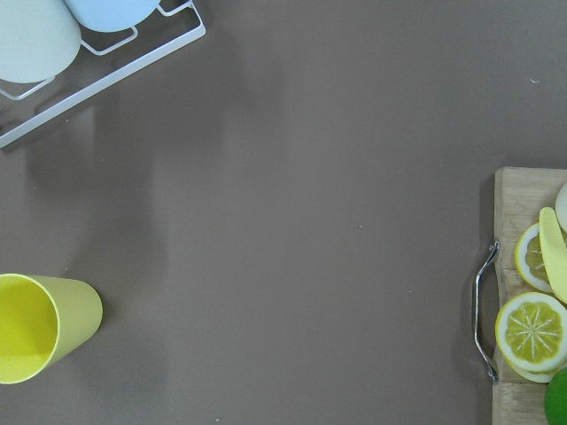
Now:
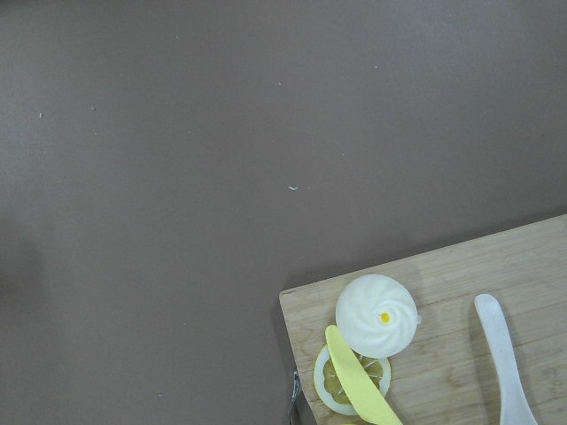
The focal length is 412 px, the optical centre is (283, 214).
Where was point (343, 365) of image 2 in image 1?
[549, 244]
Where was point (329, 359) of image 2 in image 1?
[536, 237]
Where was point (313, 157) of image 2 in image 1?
[561, 58]
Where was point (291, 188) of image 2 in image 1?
[531, 80]
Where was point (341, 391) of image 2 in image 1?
[539, 267]
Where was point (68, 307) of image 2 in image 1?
[297, 126]
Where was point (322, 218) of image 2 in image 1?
[554, 116]
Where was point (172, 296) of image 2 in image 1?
[394, 143]
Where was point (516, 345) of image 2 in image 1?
out of view
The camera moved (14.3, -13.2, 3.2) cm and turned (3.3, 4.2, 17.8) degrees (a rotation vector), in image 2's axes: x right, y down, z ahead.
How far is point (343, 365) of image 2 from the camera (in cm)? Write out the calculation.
Same point in image 1: (549, 244)
Lens distortion: small
Without the rotation = (549, 244) rotated by (-3.3, -4.2, -17.8) degrees = (509, 191)
Parallax in y = 191 - 365 = -174 px
Pixels from centre = 191 - 214 = -23 px
Depth = (focal length * move down - pixels from centre * move ahead) / parallax = (412 * (-13.2) - (-23) * 3.2) / (-174) = (-5438.4 - (-73.6)) / (-174) = -5364.8 / (-174) = 30.8 cm
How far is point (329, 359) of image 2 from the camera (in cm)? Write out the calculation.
Same point in image 1: (536, 237)
Lens distortion: small
Without the rotation = (536, 237) rotated by (-3.3, -4.2, -17.8) degrees = (495, 188)
Parallax in y = 188 - 359 = -171 px
Pixels from centre = 188 - 214 = -26 px
Depth = (focal length * move down - pixels from centre * move ahead) / parallax = (412 * (-13.2) - (-26) * 3.2) / (-171) = (-5438.4 - (-83.2)) / (-171) = -5355.2 / (-171) = 31.3 cm
